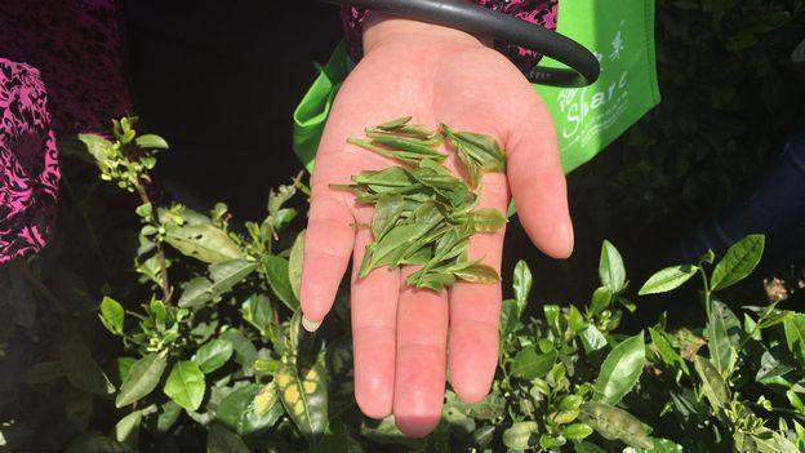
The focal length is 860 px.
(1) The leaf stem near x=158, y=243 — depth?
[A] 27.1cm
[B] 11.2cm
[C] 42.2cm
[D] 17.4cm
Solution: C
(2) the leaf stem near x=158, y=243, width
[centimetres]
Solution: 0.3cm
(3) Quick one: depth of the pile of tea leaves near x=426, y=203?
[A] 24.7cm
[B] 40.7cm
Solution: B
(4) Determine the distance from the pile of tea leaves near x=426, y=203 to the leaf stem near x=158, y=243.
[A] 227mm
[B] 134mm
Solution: B
